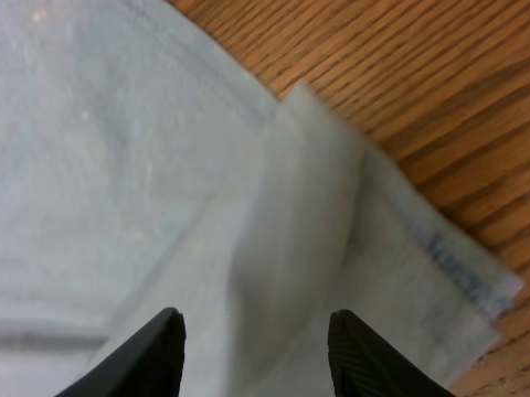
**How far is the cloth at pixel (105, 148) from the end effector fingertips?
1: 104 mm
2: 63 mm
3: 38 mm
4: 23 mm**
1

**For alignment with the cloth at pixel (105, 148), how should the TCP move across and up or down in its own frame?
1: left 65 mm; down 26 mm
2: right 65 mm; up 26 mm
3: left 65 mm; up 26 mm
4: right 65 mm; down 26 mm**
3

